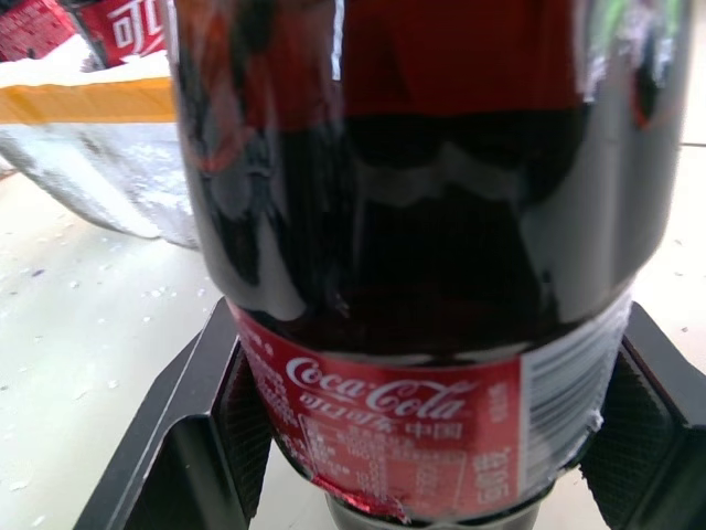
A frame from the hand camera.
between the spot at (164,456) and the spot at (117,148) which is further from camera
spot at (117,148)
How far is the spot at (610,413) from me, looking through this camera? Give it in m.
0.065
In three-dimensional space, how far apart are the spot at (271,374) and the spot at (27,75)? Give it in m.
0.192
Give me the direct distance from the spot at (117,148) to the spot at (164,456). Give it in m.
0.162
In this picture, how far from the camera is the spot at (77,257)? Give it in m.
0.264
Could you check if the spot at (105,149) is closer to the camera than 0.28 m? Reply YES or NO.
YES
